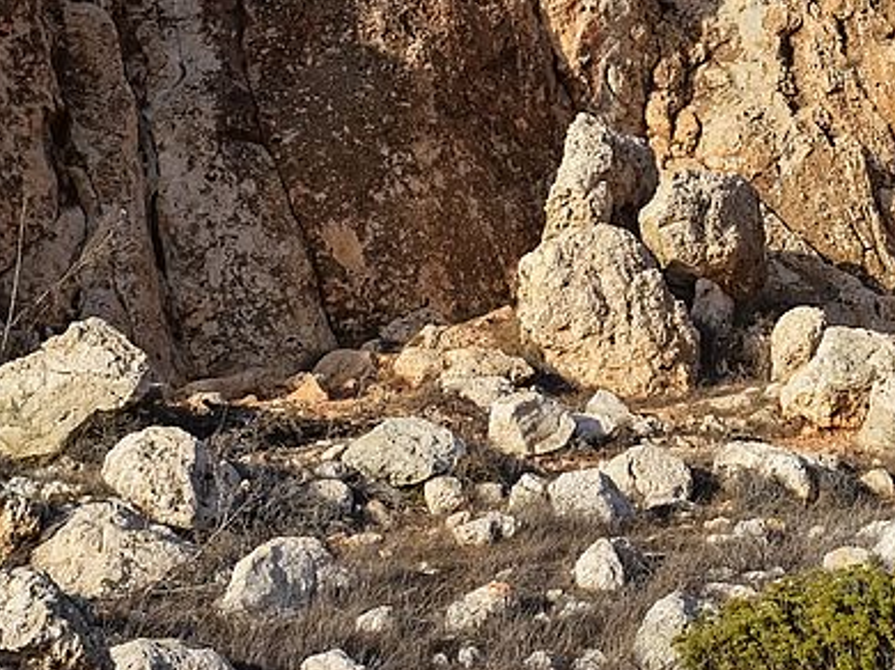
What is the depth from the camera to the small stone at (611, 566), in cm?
884.4
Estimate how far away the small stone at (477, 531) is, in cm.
980.5
